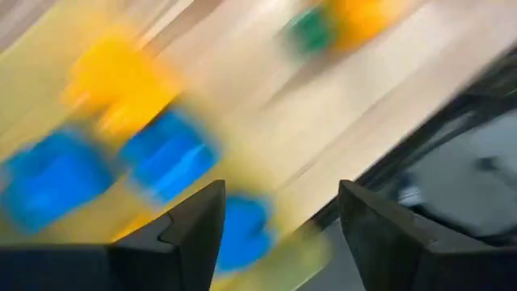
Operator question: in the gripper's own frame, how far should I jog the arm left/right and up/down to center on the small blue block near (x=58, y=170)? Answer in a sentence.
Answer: You'd move 166 mm left and 30 mm down.
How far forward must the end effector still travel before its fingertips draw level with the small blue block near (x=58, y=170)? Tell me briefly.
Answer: 85 mm in the pointing direction.
